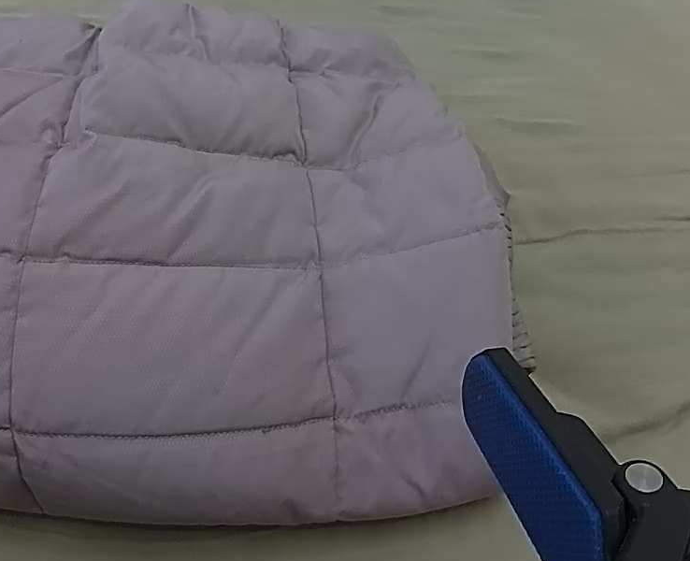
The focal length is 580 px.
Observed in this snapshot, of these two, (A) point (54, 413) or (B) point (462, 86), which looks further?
(B) point (462, 86)

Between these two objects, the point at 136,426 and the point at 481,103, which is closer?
the point at 136,426

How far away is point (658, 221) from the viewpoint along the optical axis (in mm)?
432

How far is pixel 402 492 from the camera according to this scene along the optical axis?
0.259 m

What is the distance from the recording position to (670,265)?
0.410 metres

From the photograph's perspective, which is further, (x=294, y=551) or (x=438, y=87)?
(x=438, y=87)

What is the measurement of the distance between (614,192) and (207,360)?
1.181 feet

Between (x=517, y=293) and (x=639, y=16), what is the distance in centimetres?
51.3

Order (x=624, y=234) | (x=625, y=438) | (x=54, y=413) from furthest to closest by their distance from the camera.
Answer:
(x=624, y=234)
(x=625, y=438)
(x=54, y=413)

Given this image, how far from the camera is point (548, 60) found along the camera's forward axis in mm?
529

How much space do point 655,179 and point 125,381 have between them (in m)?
0.454

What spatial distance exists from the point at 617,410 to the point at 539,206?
0.162 m

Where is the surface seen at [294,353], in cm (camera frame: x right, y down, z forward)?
(-2.2, 3.3, 26.0)

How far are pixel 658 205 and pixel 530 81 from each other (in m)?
0.166

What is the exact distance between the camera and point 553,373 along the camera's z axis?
34.2 centimetres

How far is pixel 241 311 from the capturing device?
10.29 inches

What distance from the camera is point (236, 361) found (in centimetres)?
25.2

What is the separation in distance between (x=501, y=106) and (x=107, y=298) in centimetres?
36.8

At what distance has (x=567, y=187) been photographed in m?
0.434

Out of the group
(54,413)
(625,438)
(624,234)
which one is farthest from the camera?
(624,234)

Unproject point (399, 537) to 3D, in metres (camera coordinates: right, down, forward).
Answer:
(0.033, 0.131, 0.275)

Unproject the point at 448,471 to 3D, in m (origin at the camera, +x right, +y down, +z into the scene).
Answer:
(0.051, 0.090, 0.262)

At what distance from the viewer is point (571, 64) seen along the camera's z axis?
533 mm
